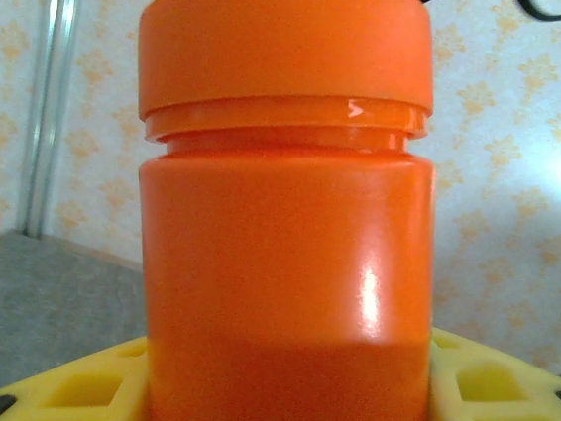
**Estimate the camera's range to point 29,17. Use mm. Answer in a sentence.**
Along the camera's viewing axis, point 29,17 is 536 mm out.

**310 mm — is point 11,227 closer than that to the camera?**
nope

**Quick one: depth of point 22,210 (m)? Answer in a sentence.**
Measured from the camera, point 22,210 is 0.640 m away.

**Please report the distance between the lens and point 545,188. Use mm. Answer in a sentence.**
Point 545,188 has a depth from the camera of 599 mm.

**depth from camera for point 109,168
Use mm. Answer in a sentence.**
Looking through the camera, point 109,168 is about 641 mm away.

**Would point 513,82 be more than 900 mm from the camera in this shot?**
nope

